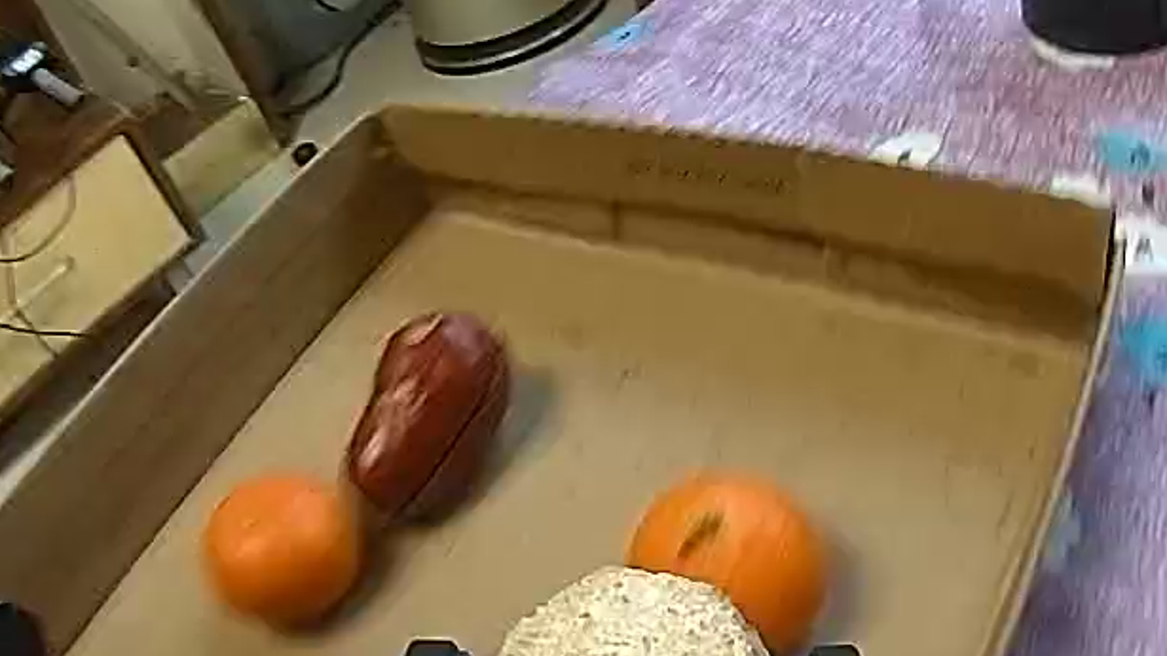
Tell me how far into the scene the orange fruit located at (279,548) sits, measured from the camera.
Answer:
23.1cm.
